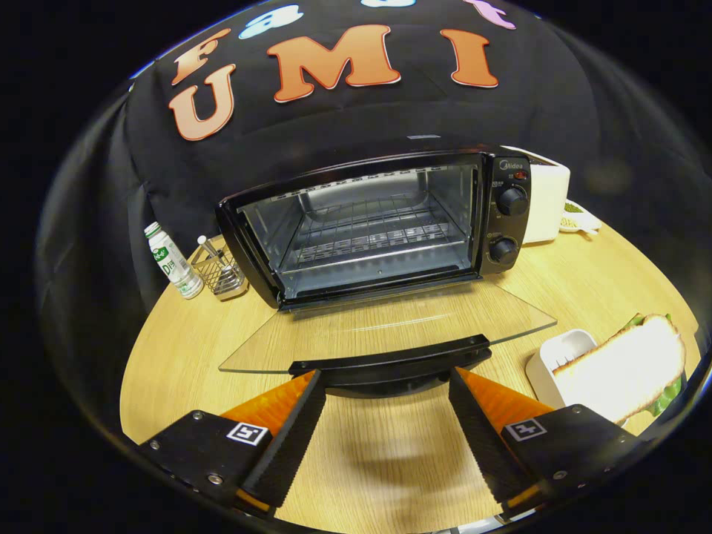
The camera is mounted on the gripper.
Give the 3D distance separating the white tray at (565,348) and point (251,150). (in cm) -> 82.4 centimeters
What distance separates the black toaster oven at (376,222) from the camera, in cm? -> 39.1 centimeters
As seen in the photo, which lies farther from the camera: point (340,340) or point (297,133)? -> Point (297,133)
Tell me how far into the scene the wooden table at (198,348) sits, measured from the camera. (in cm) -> 28.9 centimeters
